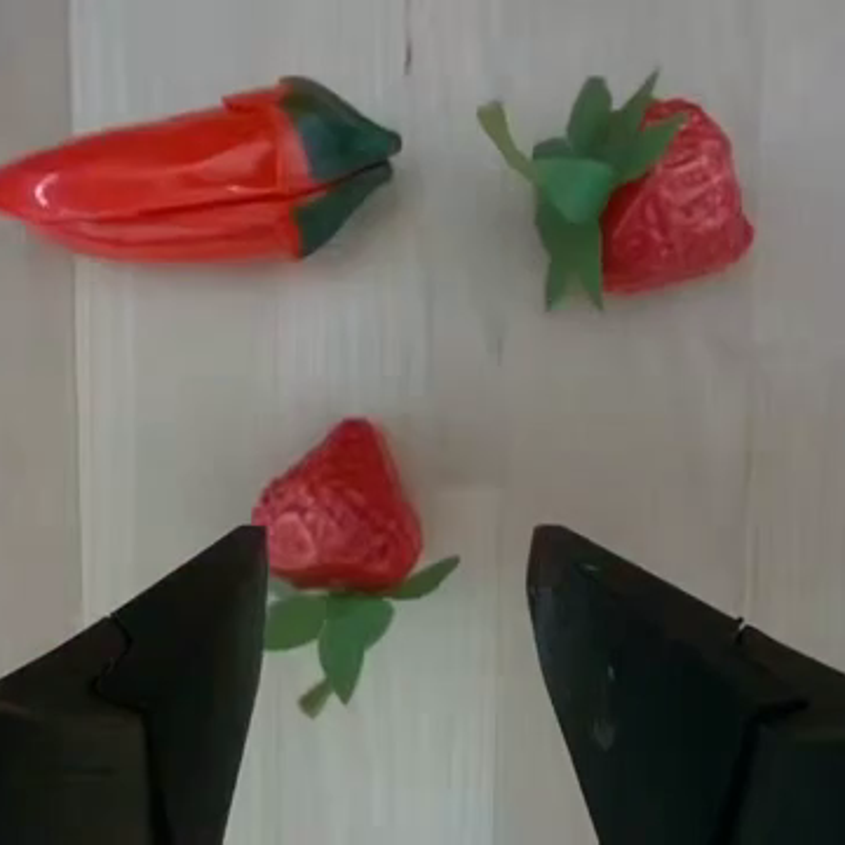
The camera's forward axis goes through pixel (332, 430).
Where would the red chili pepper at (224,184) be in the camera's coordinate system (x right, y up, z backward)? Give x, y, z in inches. (-0.7, 1.7, -5.1)
